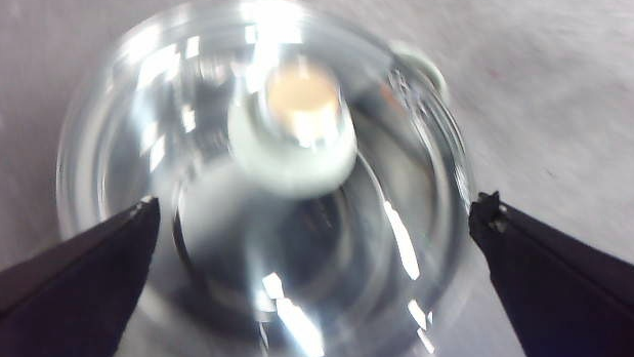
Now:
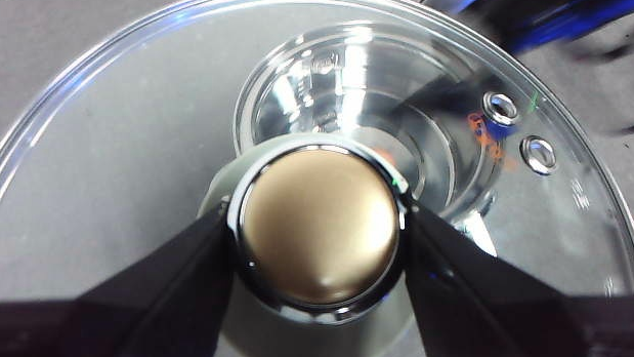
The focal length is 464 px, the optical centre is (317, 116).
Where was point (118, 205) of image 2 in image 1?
out of view
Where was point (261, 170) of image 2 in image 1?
moved
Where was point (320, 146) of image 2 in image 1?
moved
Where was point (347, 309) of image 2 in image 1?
moved
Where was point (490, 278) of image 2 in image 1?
on the gripper
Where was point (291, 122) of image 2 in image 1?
[157, 166]
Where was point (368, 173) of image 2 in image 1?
moved
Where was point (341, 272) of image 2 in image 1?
moved
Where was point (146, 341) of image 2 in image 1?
on the gripper
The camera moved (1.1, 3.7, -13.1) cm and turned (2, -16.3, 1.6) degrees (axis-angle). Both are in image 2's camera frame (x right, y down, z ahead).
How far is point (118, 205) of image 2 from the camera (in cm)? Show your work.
Match in image 1: out of view, so can't triangulate
Depth by eye ≈ 50.3 cm
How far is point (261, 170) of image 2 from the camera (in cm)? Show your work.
Match in image 1: it moved, so can't triangulate
Depth by eye ≈ 10.1 cm
